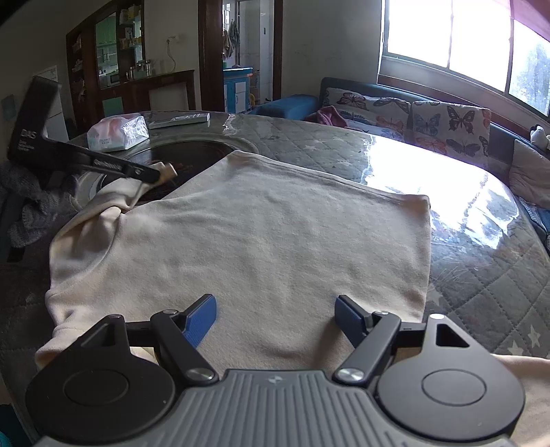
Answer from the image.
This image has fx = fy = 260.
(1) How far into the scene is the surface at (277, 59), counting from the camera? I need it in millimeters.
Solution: 1742 mm.
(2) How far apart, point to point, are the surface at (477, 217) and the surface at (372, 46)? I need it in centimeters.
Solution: 185.6 cm.
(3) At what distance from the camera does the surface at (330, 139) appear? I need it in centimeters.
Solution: 46.2 cm.
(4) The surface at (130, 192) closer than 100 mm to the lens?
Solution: Nope.
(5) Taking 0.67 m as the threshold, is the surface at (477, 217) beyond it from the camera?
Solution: Nope.
